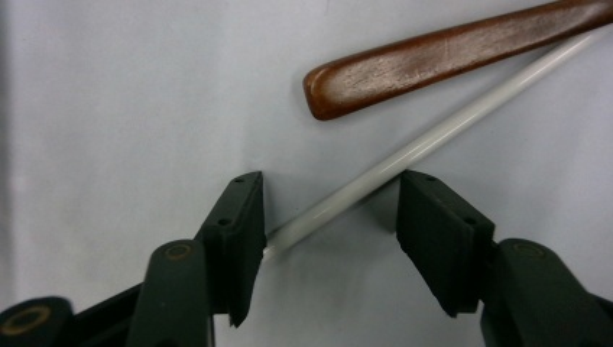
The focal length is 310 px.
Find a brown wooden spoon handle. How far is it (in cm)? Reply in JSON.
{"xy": [391, 70], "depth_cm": 9.4}
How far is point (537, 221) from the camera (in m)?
0.107
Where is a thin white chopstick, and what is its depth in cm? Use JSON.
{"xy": [301, 227], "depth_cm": 10.8}
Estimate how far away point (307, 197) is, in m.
0.105
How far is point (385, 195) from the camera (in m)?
0.106
